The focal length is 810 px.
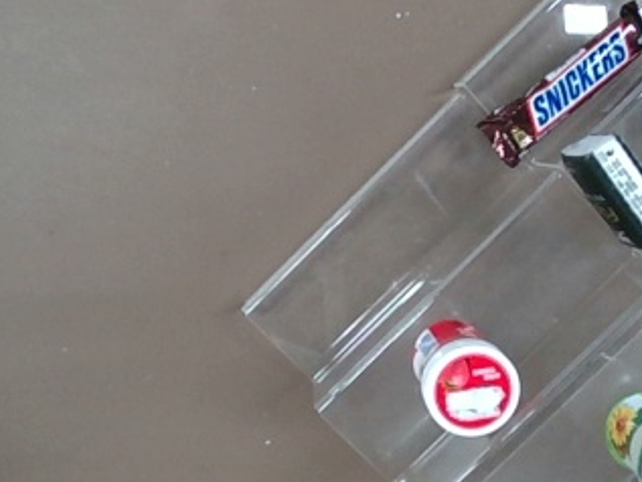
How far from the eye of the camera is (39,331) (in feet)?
2.040

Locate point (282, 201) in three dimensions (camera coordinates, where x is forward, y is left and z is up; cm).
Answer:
(61.0, 2.9, 3.0)

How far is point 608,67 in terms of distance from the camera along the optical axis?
501mm

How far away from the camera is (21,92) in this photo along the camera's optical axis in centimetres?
60.2

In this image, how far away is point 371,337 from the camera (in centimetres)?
60.6

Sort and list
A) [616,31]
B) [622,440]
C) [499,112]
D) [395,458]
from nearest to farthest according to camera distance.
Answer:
[622,440]
[616,31]
[499,112]
[395,458]

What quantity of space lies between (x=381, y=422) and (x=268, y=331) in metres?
0.110

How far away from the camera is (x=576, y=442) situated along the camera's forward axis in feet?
1.710

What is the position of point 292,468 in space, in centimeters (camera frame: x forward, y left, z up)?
(62.8, 2.2, -17.8)

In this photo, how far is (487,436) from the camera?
20.88 inches

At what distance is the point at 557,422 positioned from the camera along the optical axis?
0.513 metres

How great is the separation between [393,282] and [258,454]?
0.172 meters

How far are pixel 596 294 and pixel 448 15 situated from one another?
23.9cm

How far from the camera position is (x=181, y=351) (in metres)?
0.622

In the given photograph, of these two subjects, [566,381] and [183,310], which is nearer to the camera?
[566,381]

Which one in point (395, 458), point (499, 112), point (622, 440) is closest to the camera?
point (622, 440)

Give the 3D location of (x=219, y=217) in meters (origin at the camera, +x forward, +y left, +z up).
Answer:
(0.612, 0.076, 0.018)

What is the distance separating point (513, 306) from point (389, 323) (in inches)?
3.76

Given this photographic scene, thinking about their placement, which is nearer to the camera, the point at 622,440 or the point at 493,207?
the point at 622,440

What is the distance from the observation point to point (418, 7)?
592mm

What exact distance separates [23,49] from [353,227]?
0.895 ft

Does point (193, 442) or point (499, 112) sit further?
point (193, 442)

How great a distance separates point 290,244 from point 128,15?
0.204 metres
